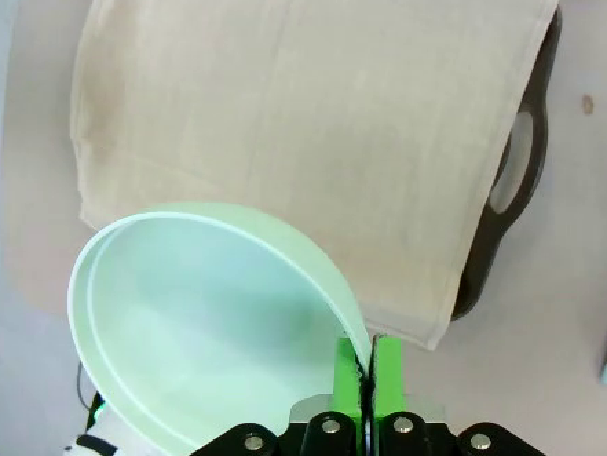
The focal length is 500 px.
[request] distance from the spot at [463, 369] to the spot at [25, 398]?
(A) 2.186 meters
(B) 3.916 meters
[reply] A
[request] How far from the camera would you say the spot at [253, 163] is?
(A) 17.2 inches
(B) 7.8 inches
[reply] A
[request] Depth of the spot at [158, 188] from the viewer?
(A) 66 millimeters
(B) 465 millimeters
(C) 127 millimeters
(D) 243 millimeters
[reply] B
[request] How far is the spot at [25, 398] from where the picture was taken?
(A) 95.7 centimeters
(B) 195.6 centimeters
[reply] B
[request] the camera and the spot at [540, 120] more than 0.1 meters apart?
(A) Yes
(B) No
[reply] A
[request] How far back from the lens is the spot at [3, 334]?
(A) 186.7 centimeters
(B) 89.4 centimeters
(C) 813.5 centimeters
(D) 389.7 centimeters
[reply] A
